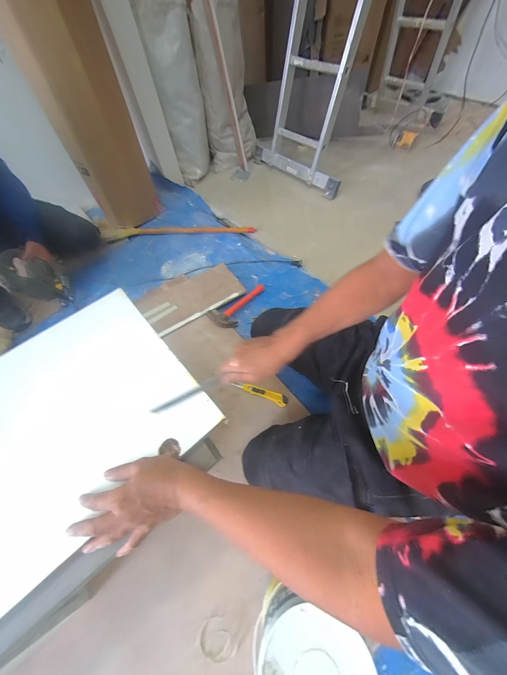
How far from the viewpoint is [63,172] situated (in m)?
1.218

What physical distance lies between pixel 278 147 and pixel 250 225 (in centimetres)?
65.4

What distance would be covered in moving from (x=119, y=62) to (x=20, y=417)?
138.9cm

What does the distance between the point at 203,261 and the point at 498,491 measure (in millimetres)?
1131

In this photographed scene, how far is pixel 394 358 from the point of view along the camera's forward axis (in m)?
0.322

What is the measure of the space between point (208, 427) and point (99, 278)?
1.011m

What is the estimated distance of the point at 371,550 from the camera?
0.182 meters

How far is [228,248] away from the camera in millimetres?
1109

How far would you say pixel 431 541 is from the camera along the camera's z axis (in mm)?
157

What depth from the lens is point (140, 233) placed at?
1210mm

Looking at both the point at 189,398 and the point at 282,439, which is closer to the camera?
the point at 189,398

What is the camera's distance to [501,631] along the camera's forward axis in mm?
115

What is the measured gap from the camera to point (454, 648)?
0.128 m

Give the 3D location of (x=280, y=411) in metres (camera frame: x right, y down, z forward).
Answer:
(0.084, 0.232, 0.700)

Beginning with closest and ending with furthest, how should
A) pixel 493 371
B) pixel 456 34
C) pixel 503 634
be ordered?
pixel 503 634 < pixel 493 371 < pixel 456 34

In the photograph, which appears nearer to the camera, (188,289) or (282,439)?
(282,439)

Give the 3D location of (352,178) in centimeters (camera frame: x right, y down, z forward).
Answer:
(58.8, -94.5, 133.3)

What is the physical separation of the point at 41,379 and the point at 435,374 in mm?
681

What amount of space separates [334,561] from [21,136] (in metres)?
1.825

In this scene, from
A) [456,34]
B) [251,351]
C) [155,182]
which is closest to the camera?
[251,351]

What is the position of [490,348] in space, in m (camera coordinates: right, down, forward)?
(0.188, 0.008, 0.178)

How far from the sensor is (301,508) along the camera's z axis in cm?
23.8

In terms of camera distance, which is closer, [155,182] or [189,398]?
[189,398]
